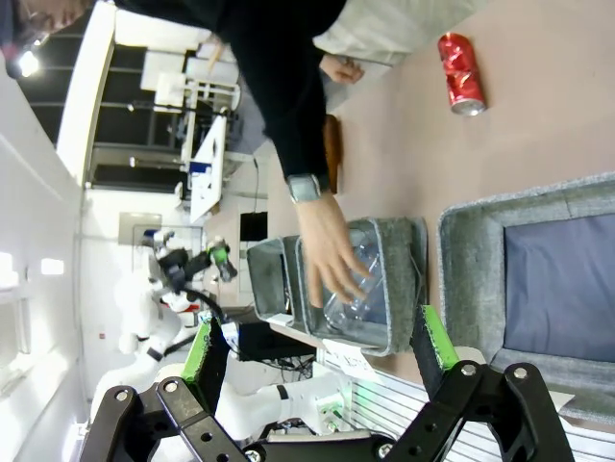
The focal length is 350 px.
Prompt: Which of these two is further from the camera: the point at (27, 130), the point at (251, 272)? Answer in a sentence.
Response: The point at (27, 130) sits farther back.

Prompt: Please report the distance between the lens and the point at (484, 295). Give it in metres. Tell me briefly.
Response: 0.42 m.

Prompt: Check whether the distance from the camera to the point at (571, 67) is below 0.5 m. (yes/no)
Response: yes

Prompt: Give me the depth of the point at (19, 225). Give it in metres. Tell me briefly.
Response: Maybe 2.57 m.

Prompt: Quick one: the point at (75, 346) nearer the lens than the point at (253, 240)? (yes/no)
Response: no

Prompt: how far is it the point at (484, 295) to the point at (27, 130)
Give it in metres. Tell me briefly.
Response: About 3.88 m.

